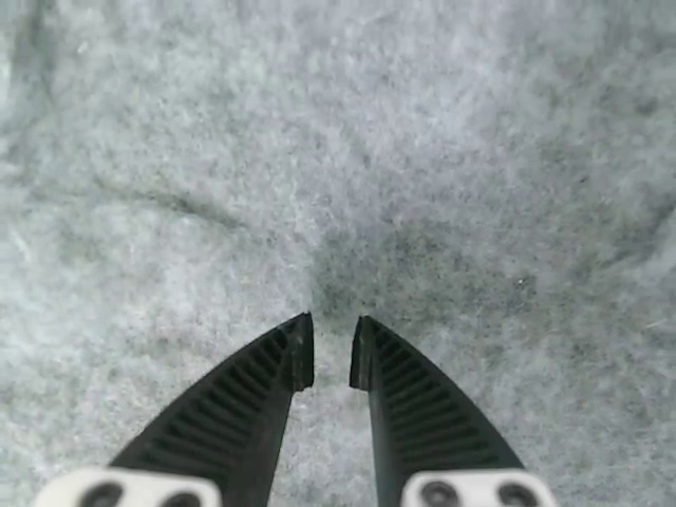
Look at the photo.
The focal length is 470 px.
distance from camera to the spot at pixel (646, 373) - 13.2 cm
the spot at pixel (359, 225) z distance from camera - 12.7 cm
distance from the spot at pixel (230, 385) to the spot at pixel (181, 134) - 6.6 cm
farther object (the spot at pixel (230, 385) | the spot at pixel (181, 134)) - the spot at pixel (181, 134)
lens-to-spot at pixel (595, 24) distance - 11.5 cm
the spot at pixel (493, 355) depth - 13.2 cm
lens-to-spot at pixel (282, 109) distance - 12.2 cm
